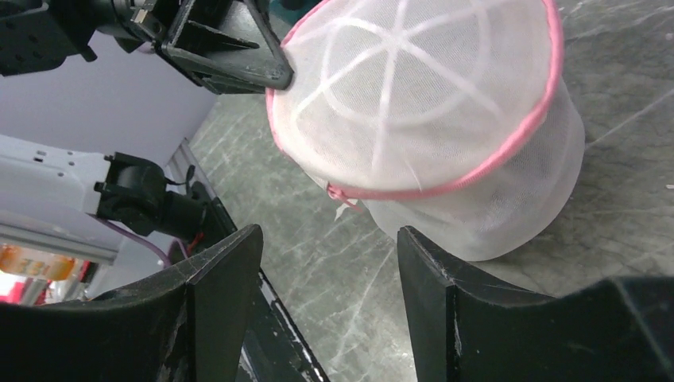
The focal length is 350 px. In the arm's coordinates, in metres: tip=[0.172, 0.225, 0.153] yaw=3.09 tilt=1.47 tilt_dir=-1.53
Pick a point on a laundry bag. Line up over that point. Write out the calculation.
Laundry bag: pixel (424, 119)
Going straight down, the gripper lands at: (466, 300)
Gap right in the picture ≈ 0.043 m (measured in the arm's xy plane; from this camera angle, the point appears left of the landing spot)
Gap up in the picture ≈ 0.053 m
Picture right, in the arm's axes = (cos(yaw), sin(yaw)) = (cos(3.09), sin(3.09)) = (-0.999, 0.052)
Picture up, in the arm's axes = (-sin(yaw), cos(yaw)) = (-0.052, -0.999)
Move = gap right × picture right + gap up × picture up = 0.043 × (-0.999, 0.052) + 0.053 × (-0.052, -0.999) = (-0.046, -0.051) m
Target = tip + move = (0.172, 0.225) + (-0.046, -0.051) = (0.126, 0.174) m
Distance to move = √((-0.046)² + (-0.051)²) = 0.069 m
Already lined up (within 0.02 m)? 0.069 ≥ 0.02, so no
